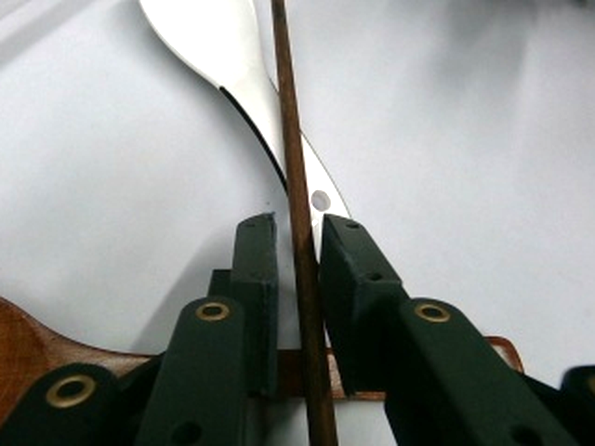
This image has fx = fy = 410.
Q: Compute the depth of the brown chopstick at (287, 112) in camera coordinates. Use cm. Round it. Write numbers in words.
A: Twelve centimetres.
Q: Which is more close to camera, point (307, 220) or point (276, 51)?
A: Point (307, 220).
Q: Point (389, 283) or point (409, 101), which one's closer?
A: Point (389, 283).
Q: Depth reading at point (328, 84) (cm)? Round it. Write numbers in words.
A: Sixteen centimetres.
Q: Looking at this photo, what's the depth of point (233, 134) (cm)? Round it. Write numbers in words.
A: Thirteen centimetres.
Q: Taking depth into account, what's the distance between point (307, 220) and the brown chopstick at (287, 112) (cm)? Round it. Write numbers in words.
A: Four centimetres.
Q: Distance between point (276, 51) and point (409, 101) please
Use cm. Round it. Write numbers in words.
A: Six centimetres.
